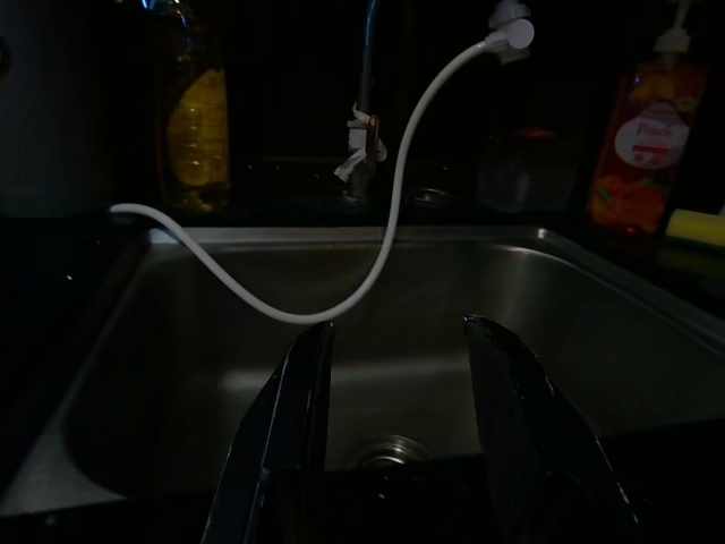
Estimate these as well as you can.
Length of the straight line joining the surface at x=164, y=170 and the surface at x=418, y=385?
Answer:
~428 mm
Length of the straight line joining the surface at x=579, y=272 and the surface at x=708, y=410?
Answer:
~201 mm
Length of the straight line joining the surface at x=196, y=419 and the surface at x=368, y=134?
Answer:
~389 mm
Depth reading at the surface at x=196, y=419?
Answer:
~516 mm
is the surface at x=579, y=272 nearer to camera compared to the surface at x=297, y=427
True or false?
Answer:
false
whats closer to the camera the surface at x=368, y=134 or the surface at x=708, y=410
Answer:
the surface at x=708, y=410
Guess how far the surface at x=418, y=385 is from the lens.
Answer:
~622 mm
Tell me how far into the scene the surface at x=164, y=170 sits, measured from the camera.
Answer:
~555 mm
